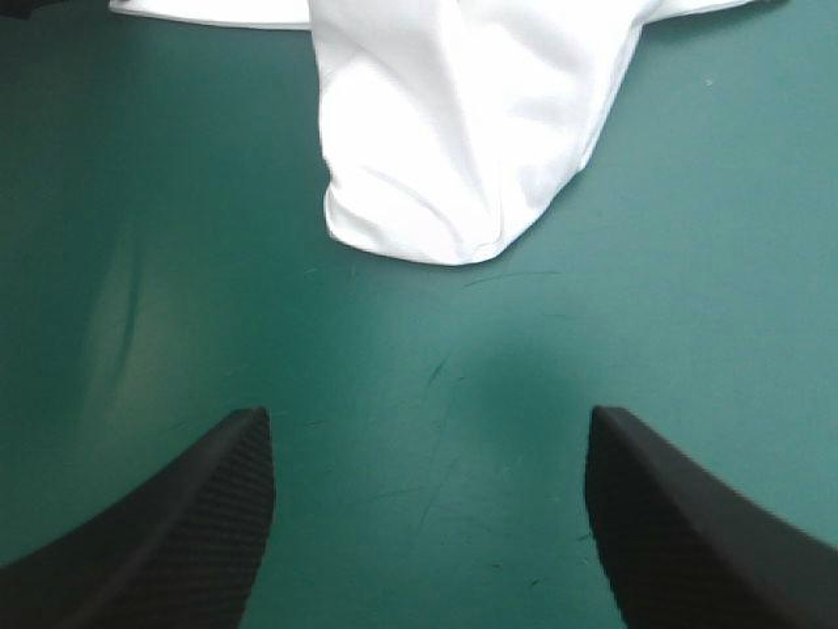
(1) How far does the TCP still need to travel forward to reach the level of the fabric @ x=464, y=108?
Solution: Estimated 21.5 cm.
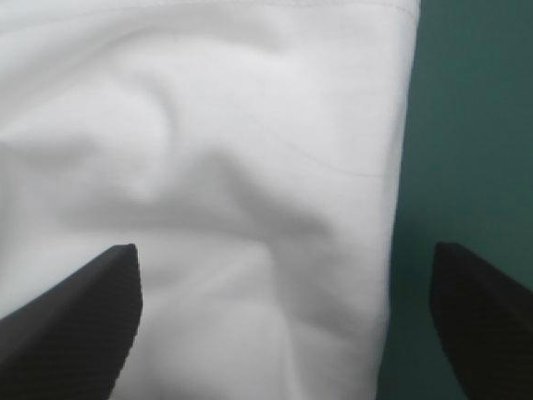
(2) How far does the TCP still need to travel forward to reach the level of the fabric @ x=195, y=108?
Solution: Estimated 6.1 cm.
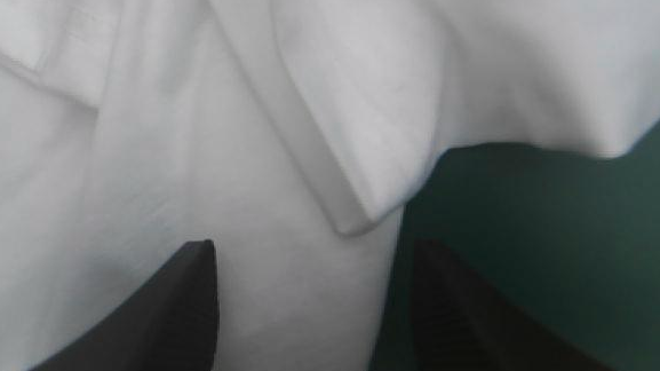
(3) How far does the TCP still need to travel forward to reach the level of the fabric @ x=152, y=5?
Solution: Estimated 4.4 cm.
